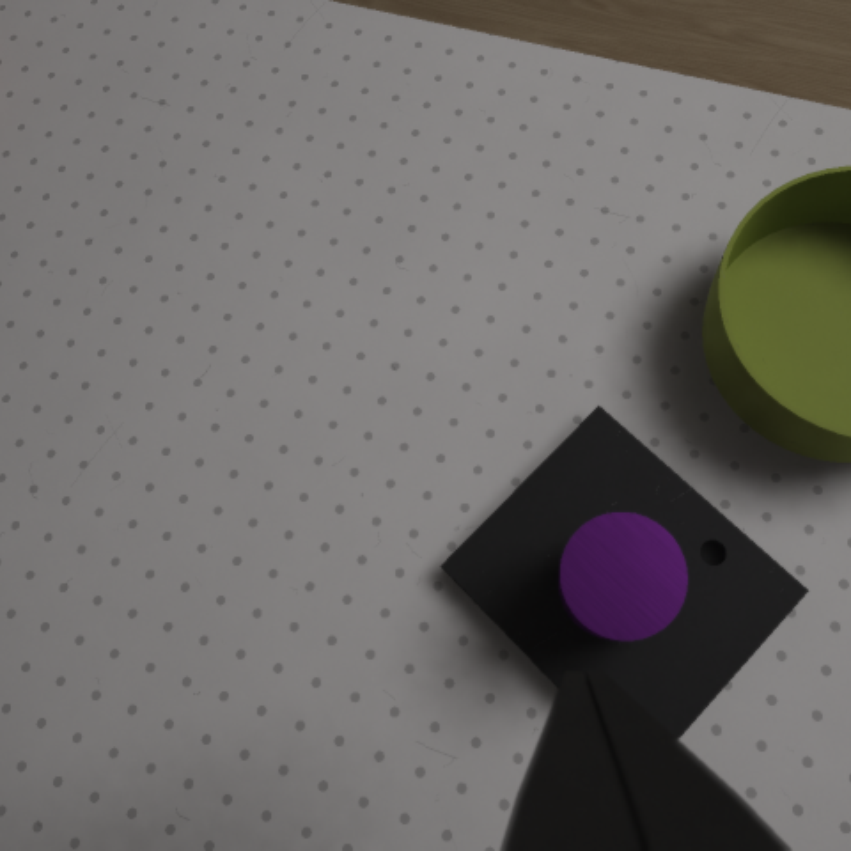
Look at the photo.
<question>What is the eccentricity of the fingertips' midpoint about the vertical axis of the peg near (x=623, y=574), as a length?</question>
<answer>0.032m</answer>
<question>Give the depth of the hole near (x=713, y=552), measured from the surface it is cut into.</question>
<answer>0.005m</answer>
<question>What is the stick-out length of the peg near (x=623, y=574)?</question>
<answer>0.038m</answer>
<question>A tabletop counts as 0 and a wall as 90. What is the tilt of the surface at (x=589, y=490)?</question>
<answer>0°</answer>
